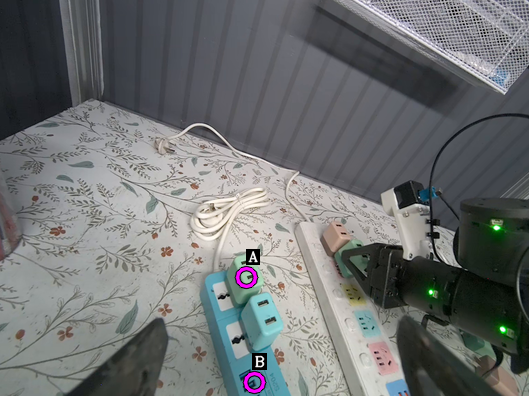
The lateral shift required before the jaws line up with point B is 2.6 cm to the left.
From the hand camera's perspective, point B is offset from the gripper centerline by 16.8 cm down.
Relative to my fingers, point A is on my left.
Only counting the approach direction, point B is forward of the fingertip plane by 6.8 cm.
